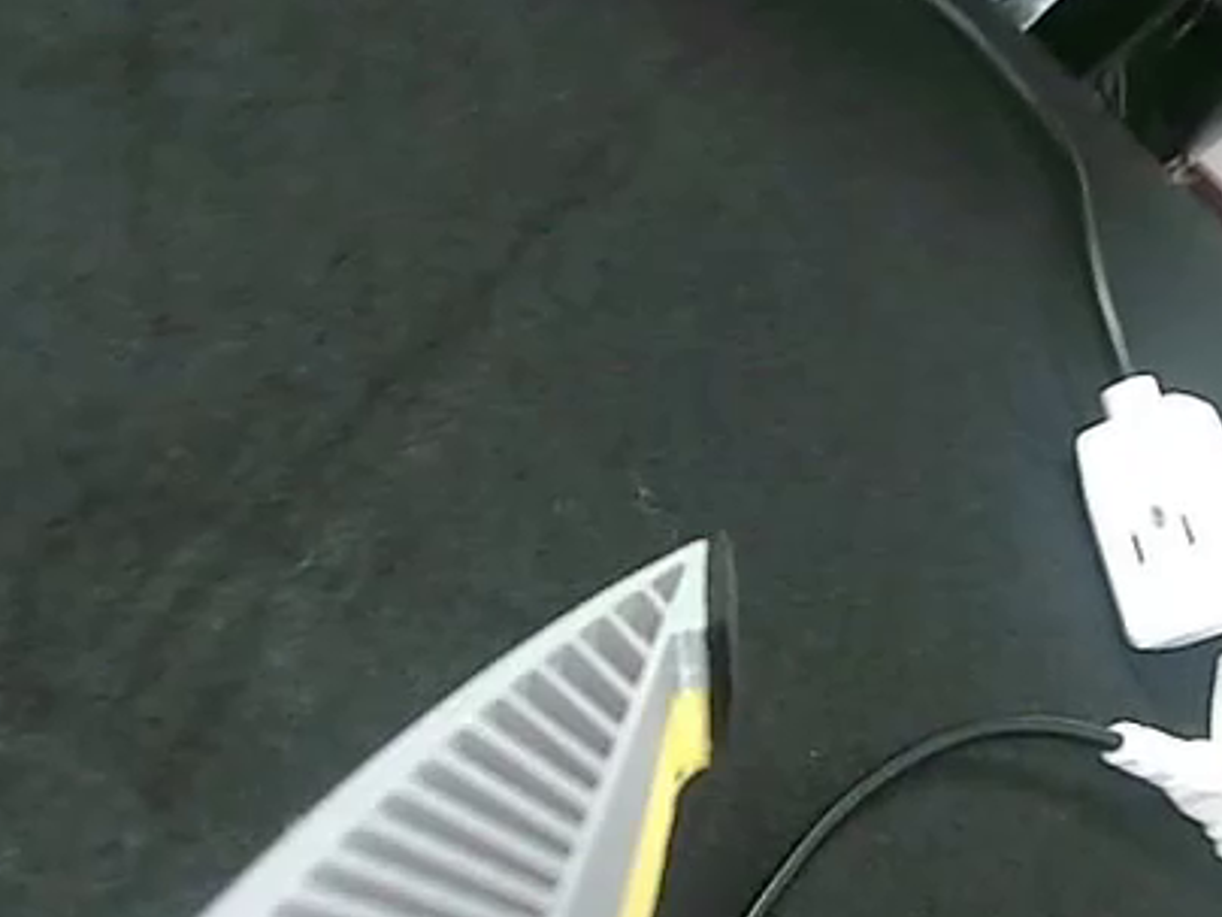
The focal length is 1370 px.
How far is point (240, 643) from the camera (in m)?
0.18
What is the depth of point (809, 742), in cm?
23.1
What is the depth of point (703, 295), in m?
0.26
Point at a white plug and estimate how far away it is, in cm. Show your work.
Location: (1169, 488)
Endpoints: (1132, 376), (1211, 634)
Apparent span = √((1211 - 1132)² + (634 - 376)²) = 270 px
Physical span ≈ 5.8 cm
Distance from the camera = focal length · physical span / apparent span = 1370 · 5.8 / 270 = 29.4 cm
